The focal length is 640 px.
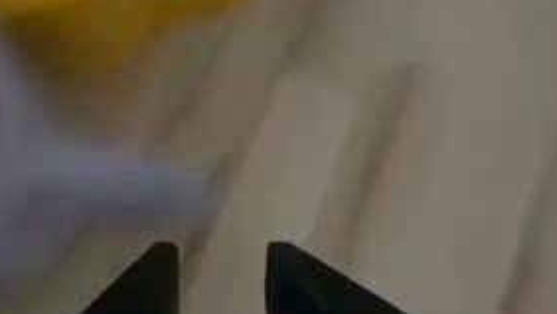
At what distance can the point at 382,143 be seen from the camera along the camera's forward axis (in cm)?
31.6

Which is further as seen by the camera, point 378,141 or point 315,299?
point 378,141

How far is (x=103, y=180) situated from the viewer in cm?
16.4

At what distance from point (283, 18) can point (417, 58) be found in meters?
0.067

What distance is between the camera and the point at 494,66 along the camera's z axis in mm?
328

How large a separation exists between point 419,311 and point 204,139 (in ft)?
0.421

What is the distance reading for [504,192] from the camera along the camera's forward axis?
12.65 inches

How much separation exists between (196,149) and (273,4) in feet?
0.263

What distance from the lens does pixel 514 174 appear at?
12.71 inches

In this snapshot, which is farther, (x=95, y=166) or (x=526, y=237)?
(x=526, y=237)

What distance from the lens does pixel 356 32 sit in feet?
1.053

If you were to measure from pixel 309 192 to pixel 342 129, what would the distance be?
34 mm

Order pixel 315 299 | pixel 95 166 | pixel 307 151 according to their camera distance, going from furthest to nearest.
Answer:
pixel 307 151 > pixel 95 166 > pixel 315 299

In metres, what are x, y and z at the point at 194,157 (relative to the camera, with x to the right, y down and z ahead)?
(-0.041, 0.000, 0.304)

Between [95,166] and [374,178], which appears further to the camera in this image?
[374,178]

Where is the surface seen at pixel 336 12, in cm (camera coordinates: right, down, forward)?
(2.7, -7.0, 32.1)

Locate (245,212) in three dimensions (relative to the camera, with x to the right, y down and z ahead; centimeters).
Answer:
(-1.6, 2.6, 30.5)

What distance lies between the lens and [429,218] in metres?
0.315

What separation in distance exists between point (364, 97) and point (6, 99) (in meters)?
0.200

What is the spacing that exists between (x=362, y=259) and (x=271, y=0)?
13.2 cm

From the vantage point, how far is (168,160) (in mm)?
303

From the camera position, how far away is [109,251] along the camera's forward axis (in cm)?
29.4

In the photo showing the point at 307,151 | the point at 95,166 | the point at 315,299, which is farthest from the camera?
the point at 307,151
